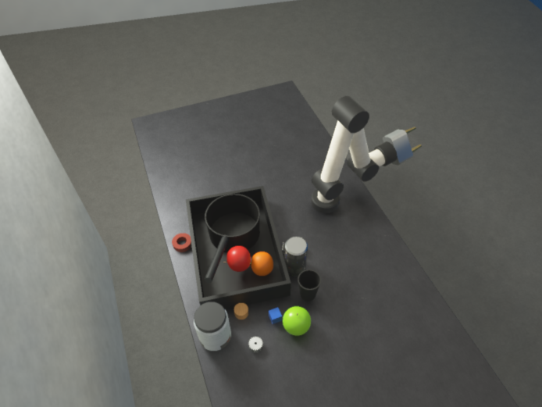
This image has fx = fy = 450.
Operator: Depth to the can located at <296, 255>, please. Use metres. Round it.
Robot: 1.3 m
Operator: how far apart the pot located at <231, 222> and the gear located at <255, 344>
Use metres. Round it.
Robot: 0.4 m
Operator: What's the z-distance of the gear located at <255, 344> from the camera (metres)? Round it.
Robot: 1.2 m
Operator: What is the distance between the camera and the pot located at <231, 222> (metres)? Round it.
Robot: 1.5 m
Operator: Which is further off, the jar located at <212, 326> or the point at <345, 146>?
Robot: The point at <345, 146>
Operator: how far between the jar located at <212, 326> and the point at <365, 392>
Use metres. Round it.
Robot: 0.4 m
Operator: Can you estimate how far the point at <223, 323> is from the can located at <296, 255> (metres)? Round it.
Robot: 0.3 m
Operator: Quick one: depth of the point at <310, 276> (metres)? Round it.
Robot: 1.3 m
